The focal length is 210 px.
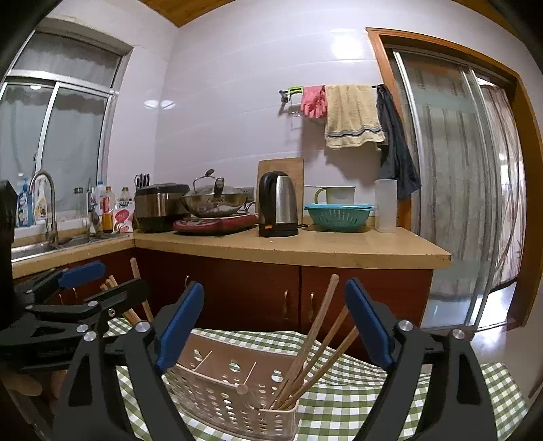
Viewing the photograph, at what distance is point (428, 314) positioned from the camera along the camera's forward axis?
3.618 feet

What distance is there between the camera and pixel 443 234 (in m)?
1.033

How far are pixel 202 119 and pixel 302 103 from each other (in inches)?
28.97

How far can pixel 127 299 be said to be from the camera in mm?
107

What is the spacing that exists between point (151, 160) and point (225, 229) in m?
1.168

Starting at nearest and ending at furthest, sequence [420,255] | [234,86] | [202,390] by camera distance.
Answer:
[202,390] < [420,255] < [234,86]

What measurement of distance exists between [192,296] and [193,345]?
20.3 cm

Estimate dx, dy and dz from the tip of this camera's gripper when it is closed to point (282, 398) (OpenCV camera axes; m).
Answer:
(0.009, 0.157, 0.050)

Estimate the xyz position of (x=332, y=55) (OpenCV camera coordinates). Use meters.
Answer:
(0.360, -1.062, 0.904)

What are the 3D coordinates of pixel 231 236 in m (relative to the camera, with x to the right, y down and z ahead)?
(-0.152, 0.029, 0.753)

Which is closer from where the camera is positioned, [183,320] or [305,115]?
[183,320]

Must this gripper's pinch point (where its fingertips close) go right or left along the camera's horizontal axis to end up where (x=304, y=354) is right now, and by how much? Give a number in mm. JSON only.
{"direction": "right", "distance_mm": 33}

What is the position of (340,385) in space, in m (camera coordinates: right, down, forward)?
(0.120, 0.280, 0.278)

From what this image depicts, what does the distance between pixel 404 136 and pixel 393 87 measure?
337 mm

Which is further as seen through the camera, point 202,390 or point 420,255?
point 420,255

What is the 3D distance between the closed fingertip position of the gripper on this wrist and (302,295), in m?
0.455

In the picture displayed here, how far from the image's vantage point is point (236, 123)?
1.163 meters

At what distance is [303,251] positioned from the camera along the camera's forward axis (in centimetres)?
52.4

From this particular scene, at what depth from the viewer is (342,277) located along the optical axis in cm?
50.7

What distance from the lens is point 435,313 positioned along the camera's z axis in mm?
1077

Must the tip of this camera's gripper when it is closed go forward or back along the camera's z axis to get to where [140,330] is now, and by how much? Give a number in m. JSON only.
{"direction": "back", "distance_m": 0.062}

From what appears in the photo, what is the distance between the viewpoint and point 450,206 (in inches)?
39.15

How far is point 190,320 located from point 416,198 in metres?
1.235

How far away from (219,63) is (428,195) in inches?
68.26

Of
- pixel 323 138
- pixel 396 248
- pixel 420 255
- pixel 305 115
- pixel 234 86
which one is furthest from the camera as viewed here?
pixel 234 86

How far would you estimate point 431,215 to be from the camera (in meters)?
1.057

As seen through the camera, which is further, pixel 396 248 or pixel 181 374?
pixel 396 248
